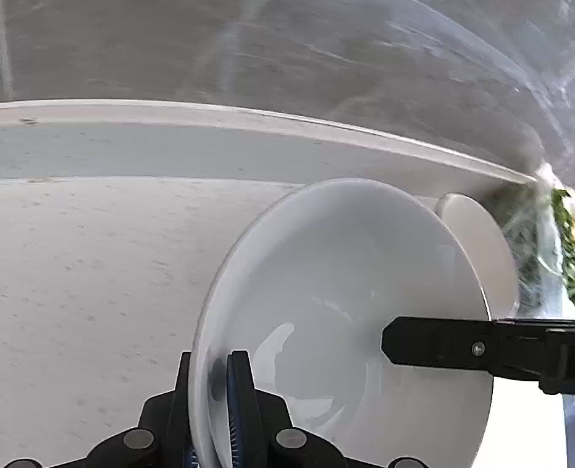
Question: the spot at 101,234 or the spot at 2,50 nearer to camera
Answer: It's the spot at 2,50.

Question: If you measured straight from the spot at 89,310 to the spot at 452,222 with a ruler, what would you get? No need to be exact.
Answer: Around 303 millimeters, point to point.

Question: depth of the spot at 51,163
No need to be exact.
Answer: 235 millimeters or so.

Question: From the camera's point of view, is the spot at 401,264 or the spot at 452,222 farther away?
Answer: I think the spot at 452,222.

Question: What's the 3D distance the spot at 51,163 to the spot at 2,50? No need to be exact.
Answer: Just about 96 millimeters.

